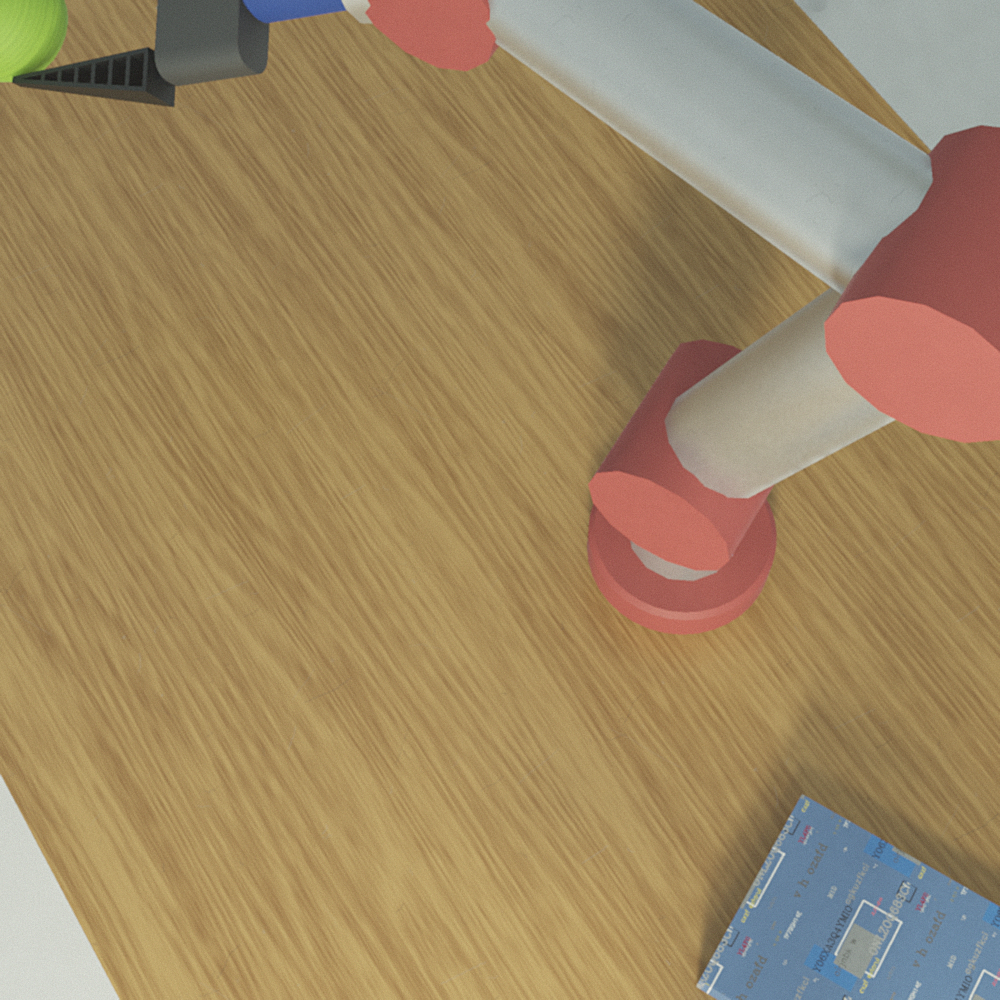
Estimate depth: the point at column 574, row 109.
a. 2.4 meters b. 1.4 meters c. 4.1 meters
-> b. 1.4 meters
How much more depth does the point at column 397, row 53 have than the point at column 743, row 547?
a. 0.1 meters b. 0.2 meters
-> b. 0.2 meters
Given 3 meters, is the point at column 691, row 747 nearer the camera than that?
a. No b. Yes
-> b. Yes
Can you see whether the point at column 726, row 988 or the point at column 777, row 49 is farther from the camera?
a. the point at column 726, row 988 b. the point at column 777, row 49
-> b. the point at column 777, row 49
